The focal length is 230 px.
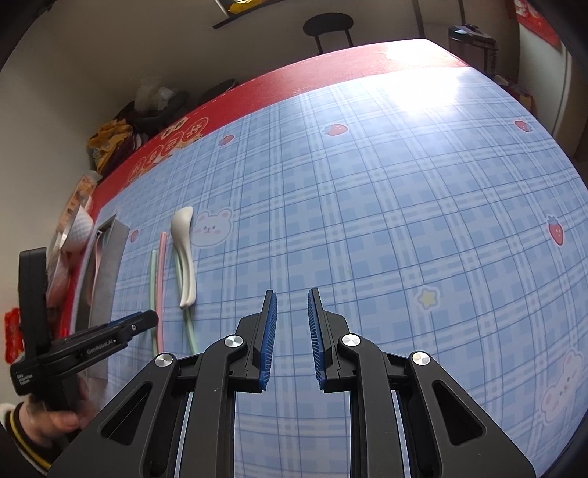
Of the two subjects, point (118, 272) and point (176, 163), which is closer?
point (118, 272)

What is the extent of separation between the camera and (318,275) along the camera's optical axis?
0.575 feet

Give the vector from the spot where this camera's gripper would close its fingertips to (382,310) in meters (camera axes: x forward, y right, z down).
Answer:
(0.016, 0.063, 0.009)

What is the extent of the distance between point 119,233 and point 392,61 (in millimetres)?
588

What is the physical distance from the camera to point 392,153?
19.9 cm

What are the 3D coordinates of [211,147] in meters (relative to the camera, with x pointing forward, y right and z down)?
(0.342, -0.133, -0.163)

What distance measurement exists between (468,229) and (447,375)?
5.38 inches

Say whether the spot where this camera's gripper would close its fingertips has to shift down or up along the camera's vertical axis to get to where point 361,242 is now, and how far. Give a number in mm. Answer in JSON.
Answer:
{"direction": "up", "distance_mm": 38}

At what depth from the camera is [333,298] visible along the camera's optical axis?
0.162m

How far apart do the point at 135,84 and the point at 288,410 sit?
1574 millimetres

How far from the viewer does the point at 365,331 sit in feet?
0.469

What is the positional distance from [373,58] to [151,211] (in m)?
0.505

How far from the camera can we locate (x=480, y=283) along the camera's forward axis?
4.71 inches

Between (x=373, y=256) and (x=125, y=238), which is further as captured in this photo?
(x=125, y=238)

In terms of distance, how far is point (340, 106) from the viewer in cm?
26.4

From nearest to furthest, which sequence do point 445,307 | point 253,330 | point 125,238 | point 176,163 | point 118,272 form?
point 253,330
point 445,307
point 118,272
point 125,238
point 176,163

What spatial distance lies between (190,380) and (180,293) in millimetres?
175

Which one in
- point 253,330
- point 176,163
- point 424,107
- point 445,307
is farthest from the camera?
point 176,163

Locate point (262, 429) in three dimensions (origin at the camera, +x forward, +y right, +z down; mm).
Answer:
(132, -21, 144)

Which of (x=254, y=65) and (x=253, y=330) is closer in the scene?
(x=253, y=330)

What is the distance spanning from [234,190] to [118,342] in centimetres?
20.6

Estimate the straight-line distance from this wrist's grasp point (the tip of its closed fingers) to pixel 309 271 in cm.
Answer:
5.4

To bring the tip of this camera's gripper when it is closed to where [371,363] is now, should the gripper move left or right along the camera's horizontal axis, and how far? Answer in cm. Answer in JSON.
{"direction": "right", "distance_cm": 2.6}

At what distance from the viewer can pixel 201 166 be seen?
1.059 ft

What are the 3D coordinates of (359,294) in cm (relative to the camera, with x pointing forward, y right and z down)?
(15.6, 5.0, 3.6)

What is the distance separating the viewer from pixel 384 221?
0.173 metres

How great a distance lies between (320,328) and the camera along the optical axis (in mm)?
87
